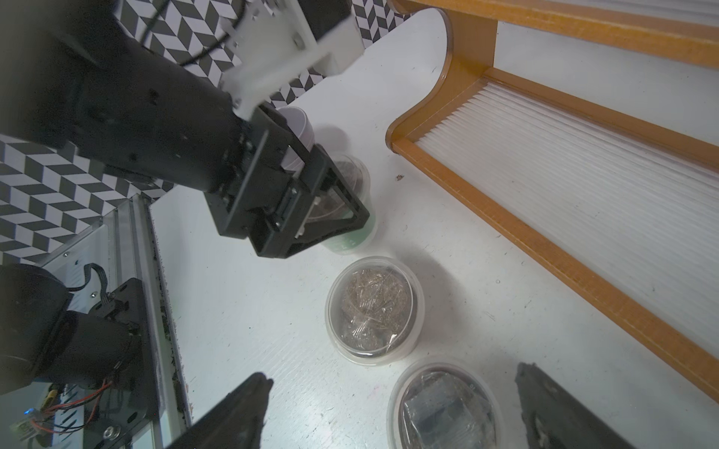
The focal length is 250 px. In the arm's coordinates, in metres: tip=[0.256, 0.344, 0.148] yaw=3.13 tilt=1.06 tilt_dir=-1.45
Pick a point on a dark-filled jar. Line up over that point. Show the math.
Dark-filled jar: pixel (444, 408)
Going straight down, the gripper lands at: (408, 393)
Offset right in the image ~ 0.021 m
Offset up in the image ~ -0.008 m
Image right, in the arm's axes = (cos(yaw), sin(yaw)) = (cos(3.13), sin(3.13)) = (-1.000, 0.012)
Image up, in the arm's axes = (-sin(yaw), cos(yaw)) = (-0.012, -1.000)
Move = offset right * image right + offset up * image up = 0.021 * (-1.000, 0.012) + (-0.008) * (-0.012, -1.000) = (-0.021, 0.008) m
Target = tip + move = (0.256, 0.344) + (-0.021, 0.008) = (0.235, 0.352) m
Distance to move = sqrt((-0.021)**2 + 0.008**2) = 0.022 m
Lined up already (within 0.02 m)? 0.022 >= 0.02, so no
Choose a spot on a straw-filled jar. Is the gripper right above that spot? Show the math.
Straw-filled jar: pixel (374, 310)
Going straight down, the gripper lands at: (408, 393)
Offset right in the image ~ -0.023 m
Offset up in the image ~ 0.051 m
Image right, in the arm's axes = (cos(yaw), sin(yaw)) = (cos(3.13), sin(3.13)) = (-1.000, 0.012)
Image up, in the arm's axes = (-sin(yaw), cos(yaw)) = (-0.012, -1.000)
Move = offset right * image right + offset up * image up = -0.023 * (-1.000, 0.012) + 0.051 * (-0.012, -1.000) = (0.022, -0.051) m
Target = tip + move = (0.256, 0.344) + (0.022, -0.051) = (0.278, 0.293) m
Distance to move = sqrt(0.022**2 + (-0.051)**2) = 0.056 m
Lined up (within 0.02 m)? 0.056 >= 0.02, so no
